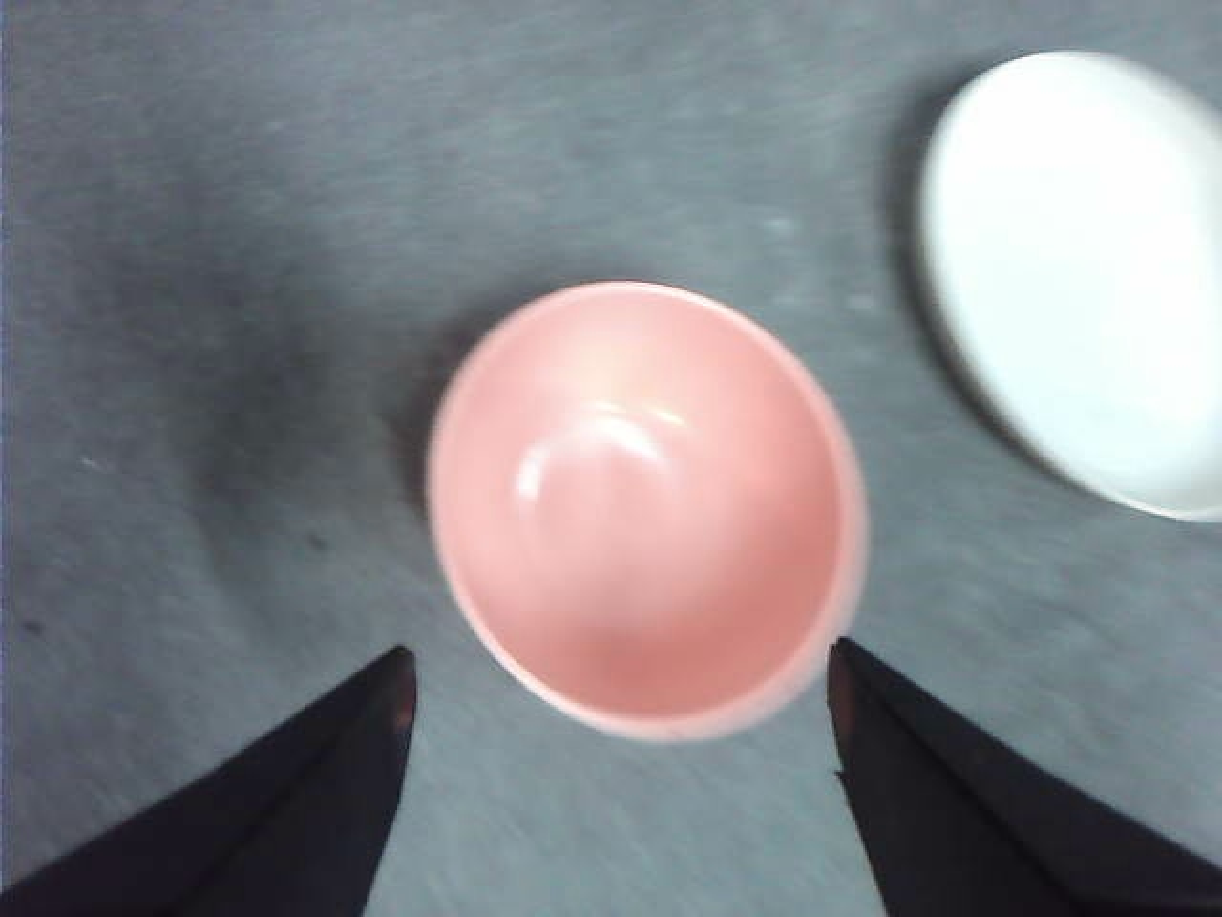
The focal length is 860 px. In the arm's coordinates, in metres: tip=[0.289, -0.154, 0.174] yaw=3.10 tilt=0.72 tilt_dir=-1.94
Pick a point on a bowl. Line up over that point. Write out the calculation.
Bowl: at (646, 505)
Where the gripper would land: (492, 711)
Offset right in the image ≈ 0.045 m
Offset up in the image ≈ 0.065 m
Image right, in the arm's axes = (cos(yaw), sin(yaw)) = (cos(3.10), sin(3.10)) = (-0.999, 0.042)
Image up, in the arm's axes = (-sin(yaw), cos(yaw)) = (-0.042, -0.999)
Move = offset right * image right + offset up * image up = 0.045 * (-0.999, 0.042) + 0.065 * (-0.042, -0.999) = (-0.048, -0.063) m
Target = tip + move = (0.289, -0.154) + (-0.048, -0.063) = (0.241, -0.217) m
Distance to move = sqrt((-0.048)^2 + (-0.063)^2) = 0.079 m
Lined up to begin with (within 0.02 m)? 0.079 >= 0.02, so no
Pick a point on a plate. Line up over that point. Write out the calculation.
Plate: at (1079, 268)
Where the gripper would land: (492, 711)
Offset right in the image ≈ 0.242 m
Offset up in the image ≈ 0.186 m
Image right, in the arm's axes = (cos(yaw), sin(yaw)) = (cos(3.10), sin(3.10)) = (-0.999, 0.042)
Image up, in the arm's axes = (-sin(yaw), cos(yaw)) = (-0.042, -0.999)
Move = offset right * image right + offset up * image up = 0.242 * (-0.999, 0.042) + 0.186 * (-0.042, -0.999) = (-0.250, -0.176) m
Target = tip + move = (0.289, -0.154) + (-0.250, -0.176) = (0.039, -0.330) m
Distance to move = sqrt((-0.250)^2 + (-0.176)^2) = 0.306 m
Lined up to begin with (within 0.02 m)? 0.306 >= 0.02, so no
